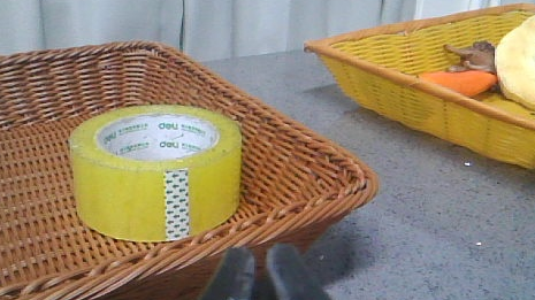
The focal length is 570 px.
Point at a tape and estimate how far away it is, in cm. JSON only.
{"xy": [157, 167], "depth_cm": 33.2}
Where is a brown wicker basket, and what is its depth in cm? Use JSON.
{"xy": [0, 264], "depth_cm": 32.9}
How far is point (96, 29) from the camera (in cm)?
65.0
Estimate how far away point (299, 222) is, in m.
0.284
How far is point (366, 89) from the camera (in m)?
0.553
